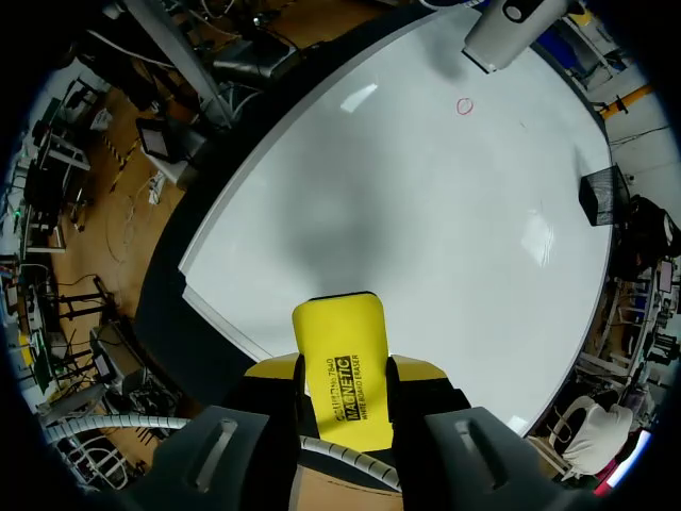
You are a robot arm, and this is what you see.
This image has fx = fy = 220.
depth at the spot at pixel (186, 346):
205mm
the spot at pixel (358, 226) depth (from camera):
204mm
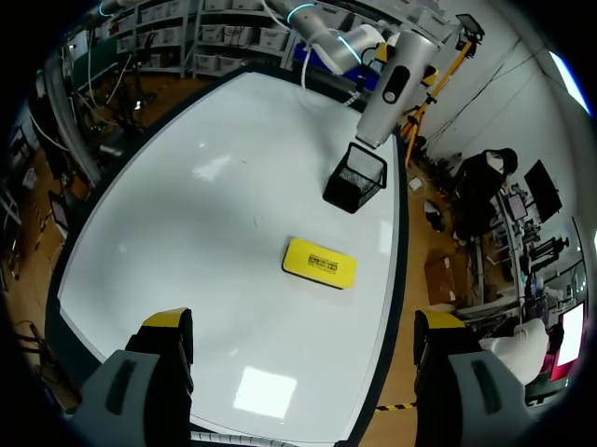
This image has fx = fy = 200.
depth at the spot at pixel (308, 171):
385mm
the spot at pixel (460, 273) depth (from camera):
1230mm
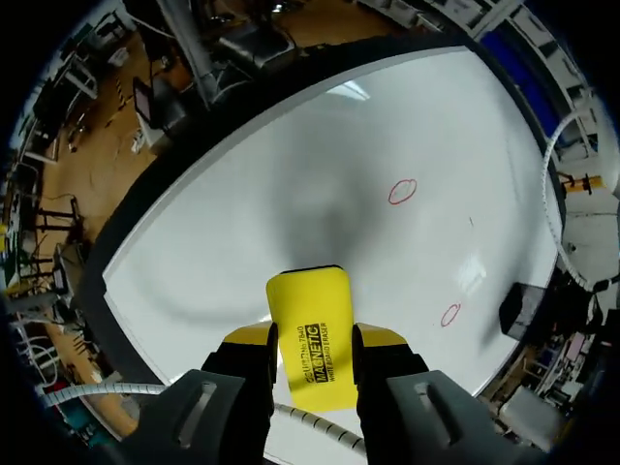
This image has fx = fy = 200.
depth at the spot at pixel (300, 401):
97mm
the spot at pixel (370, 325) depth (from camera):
98mm
